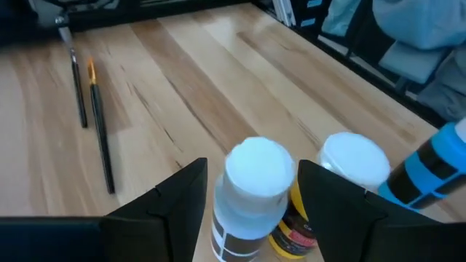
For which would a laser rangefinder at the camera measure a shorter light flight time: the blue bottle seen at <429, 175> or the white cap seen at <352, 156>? The white cap.
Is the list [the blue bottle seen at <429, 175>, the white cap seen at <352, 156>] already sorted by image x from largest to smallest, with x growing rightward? Yes.
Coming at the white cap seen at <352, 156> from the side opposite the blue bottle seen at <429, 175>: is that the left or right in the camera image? Left.
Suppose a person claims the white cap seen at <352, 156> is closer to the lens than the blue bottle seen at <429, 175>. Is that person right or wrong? Right.
